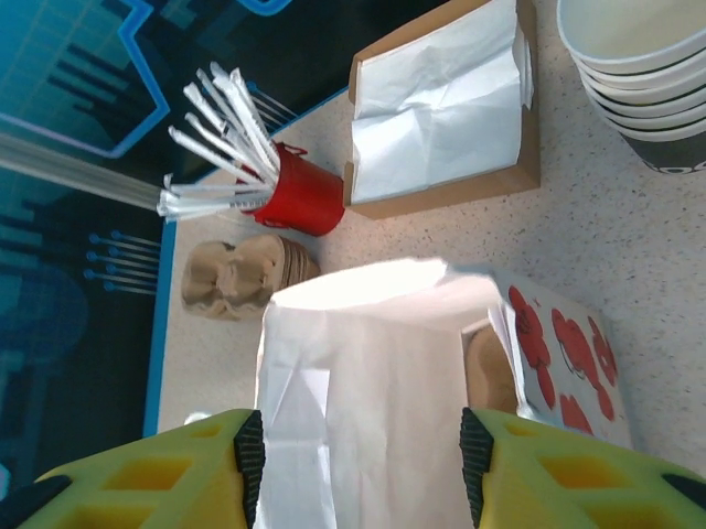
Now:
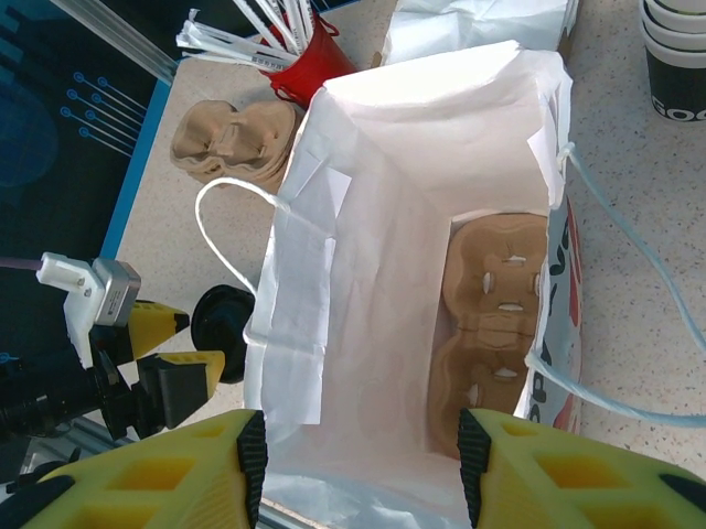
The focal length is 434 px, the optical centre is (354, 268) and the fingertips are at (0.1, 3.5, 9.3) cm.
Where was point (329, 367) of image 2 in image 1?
out of view
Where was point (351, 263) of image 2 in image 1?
[353, 456]
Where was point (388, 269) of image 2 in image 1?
[400, 431]
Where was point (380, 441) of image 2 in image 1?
out of view
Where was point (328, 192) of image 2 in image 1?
[308, 394]
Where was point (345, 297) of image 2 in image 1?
[355, 497]
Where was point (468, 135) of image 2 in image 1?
[442, 292]
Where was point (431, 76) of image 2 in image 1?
[373, 281]
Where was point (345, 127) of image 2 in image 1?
[310, 318]
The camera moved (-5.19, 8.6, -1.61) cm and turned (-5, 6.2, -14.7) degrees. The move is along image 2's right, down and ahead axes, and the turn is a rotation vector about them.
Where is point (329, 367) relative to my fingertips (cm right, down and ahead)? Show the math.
Same point in image 1: out of view, so can't triangulate
Depth: about 25.7 cm
Right of the camera = (x - centre x) * depth / focal length = (329 - 354) * 25.7 / 434 = -1.5 cm
Down from the camera = (y - centre y) * depth / focal length = (367 - 268) * 25.7 / 434 = 5.9 cm
Offset = (right, down, depth) - fingertips = (-1.5, 5.9, 25.7) - (0.1, 3.5, 9.3) = (-1.6, 2.4, 16.4) cm
Would the fingertips close on that exact spot? no
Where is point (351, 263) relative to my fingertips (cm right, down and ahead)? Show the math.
Same point in image 1: (353, 456)
Lens distortion: small
Corrected for the turn = (353, 456) rotated by (5, -6.2, 14.7) degrees = (265, 403)
Parallax in y = 403 - 263 = 140 px
Pixels from centre = 403 - 268 = 135 px
Depth = (focal length * move down - pixels from centre * move ahead) / parallax = (434 * 8.6 - 135 * (-1.61)) / 140 = (3732.4 - (-217.35)) / 140 = 3949.75 / 140 = 28.2 cm
Right of the camera = (x - centre x) * depth / focal length = (351 - 354) * 28.2 / 434 = -0.2 cm
Down from the camera = (y - centre y) * depth / focal length = (263 - 268) * 28.2 / 434 = -0.3 cm
Offset = (right, down, depth) - fingertips = (-0.2, -0.3, 28.2) - (0.1, 3.5, 9.3) = (-0.3, -3.8, 18.9) cm
Would the fingertips close on that exact spot? no
